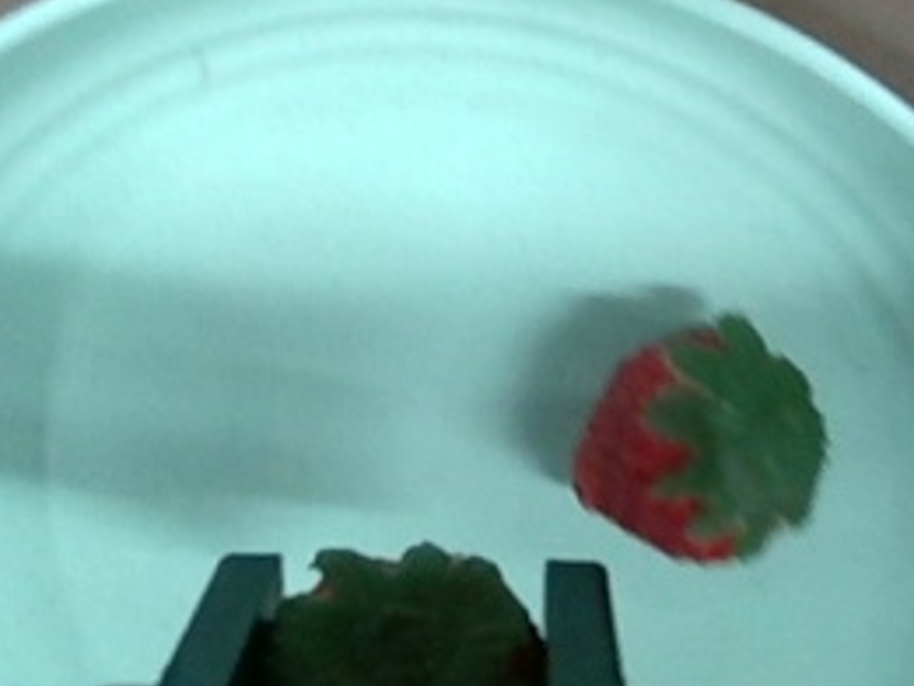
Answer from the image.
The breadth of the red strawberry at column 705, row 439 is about 31 mm.
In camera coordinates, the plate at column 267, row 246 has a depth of 194 mm.
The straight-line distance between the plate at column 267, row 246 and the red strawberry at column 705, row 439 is 67 mm.
